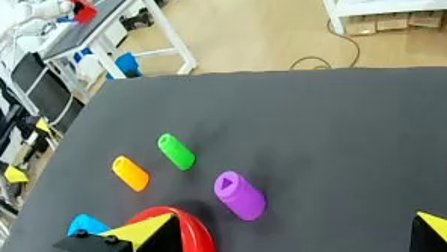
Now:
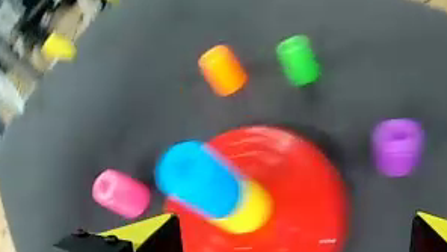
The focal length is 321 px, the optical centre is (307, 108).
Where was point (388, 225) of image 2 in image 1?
out of view
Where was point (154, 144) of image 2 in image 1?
hidden
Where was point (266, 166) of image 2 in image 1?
hidden
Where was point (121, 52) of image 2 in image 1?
[73, 175]
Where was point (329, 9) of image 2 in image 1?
[205, 102]
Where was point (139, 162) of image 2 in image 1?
out of view
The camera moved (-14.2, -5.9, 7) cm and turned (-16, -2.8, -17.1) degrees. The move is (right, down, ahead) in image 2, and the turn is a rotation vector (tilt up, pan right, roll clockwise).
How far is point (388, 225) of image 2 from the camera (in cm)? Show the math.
Same point in image 1: out of view, so can't triangulate
Depth by eye ≈ 26.0 cm
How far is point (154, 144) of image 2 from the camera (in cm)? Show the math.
Same point in image 1: hidden, so can't triangulate
Depth by eye ≈ 36.2 cm
